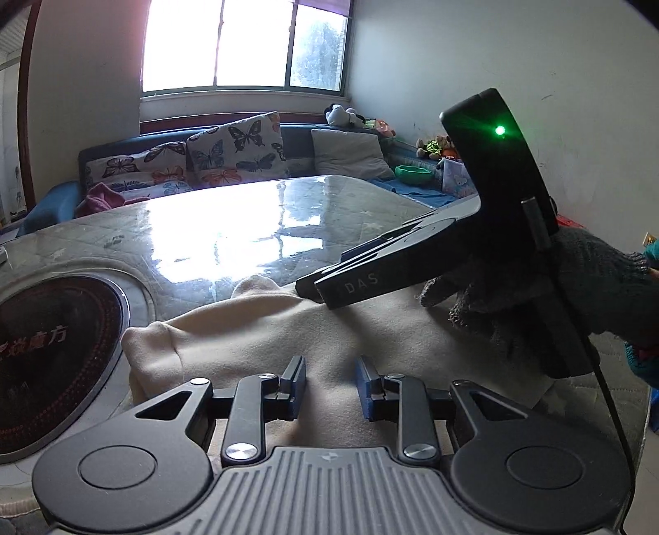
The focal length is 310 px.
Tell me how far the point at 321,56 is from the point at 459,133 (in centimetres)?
326.6

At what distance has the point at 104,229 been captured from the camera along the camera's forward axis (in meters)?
0.355

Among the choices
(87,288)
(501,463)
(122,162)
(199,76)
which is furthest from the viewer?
(199,76)

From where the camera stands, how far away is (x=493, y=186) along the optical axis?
12.5cm

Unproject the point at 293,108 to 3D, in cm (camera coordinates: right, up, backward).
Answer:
(-35.3, 171.1, -252.2)

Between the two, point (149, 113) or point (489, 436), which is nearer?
point (489, 436)

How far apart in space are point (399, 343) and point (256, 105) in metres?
2.790

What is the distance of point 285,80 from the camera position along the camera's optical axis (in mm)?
2404

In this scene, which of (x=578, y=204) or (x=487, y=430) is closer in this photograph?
(x=487, y=430)

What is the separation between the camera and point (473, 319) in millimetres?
172

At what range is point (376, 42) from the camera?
2216 millimetres

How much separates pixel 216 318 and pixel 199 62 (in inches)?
109.62

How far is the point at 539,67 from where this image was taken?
4.085 ft

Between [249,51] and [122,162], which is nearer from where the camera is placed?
[122,162]

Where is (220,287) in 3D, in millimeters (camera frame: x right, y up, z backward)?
(-98, 2, -259)

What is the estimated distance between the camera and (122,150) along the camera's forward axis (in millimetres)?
1315

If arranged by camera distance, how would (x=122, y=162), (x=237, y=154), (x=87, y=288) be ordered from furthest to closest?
(x=237, y=154) → (x=122, y=162) → (x=87, y=288)

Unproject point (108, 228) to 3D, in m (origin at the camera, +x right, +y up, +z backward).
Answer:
(-0.331, 0.090, -0.360)

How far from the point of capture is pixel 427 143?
2.242 meters

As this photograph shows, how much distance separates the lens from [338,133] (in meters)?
2.017

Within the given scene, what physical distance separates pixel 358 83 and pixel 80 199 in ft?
8.840

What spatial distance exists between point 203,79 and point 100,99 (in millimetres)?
1133

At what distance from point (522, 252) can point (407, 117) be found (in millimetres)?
2701
